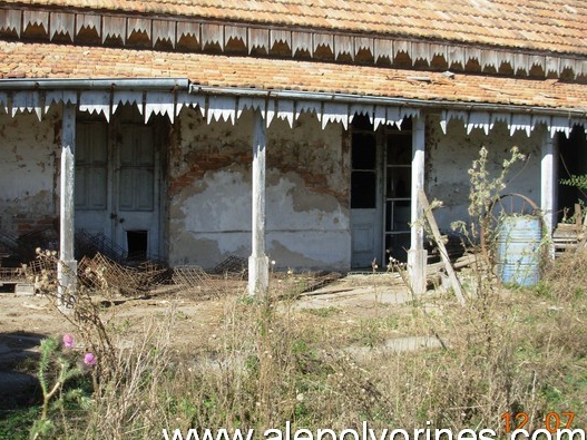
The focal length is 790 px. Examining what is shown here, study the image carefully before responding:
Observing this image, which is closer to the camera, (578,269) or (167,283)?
(578,269)

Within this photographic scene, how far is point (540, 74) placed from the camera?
14.1 m

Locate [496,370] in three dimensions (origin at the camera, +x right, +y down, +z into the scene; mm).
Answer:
(1306, 968, 5188)

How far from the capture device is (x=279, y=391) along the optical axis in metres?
4.98

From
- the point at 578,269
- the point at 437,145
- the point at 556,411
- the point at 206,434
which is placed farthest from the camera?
the point at 437,145

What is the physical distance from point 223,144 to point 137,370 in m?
7.52

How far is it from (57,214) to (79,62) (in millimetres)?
2184

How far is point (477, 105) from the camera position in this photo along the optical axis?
36.5 ft

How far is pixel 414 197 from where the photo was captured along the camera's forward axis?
11161 mm

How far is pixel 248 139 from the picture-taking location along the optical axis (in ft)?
39.2

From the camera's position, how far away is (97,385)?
4.89 metres

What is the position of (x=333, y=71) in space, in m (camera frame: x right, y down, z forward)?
(0.60, -2.22, 11.81)

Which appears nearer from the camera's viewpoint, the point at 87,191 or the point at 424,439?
the point at 424,439

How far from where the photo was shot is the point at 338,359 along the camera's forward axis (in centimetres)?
479

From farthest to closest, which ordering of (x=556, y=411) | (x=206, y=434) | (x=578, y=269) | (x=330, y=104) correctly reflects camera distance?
(x=330, y=104) → (x=578, y=269) → (x=556, y=411) → (x=206, y=434)

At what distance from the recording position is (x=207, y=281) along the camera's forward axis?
10.7m

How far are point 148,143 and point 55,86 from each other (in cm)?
277

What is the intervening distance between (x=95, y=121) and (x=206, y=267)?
2.68 meters

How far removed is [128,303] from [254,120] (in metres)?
2.80

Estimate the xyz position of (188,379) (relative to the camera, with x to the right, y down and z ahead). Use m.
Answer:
(-0.68, 1.04, 5.21)

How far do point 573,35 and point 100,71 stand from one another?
9.21 m

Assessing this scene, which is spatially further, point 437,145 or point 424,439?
point 437,145

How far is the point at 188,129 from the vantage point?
11528mm
